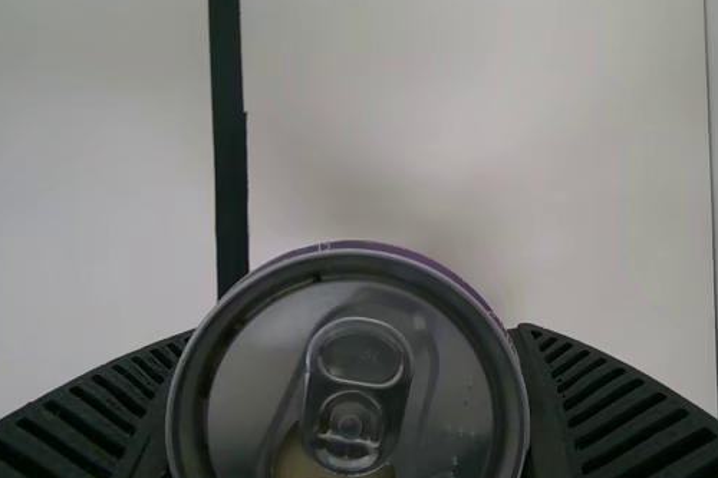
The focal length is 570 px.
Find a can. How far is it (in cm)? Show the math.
Pixel: (349, 409)
Opposite edges: (167, 423), (527, 423)
Span in pixels = 527 - 167 = 360 px
True span ~ 5.3 cm
Depth = focal length * true span / span in pixels = 570 * 5.3 / 360 = 8.4 cm
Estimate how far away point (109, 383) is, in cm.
9.2
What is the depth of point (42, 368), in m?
0.32
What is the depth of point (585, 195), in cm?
36.2
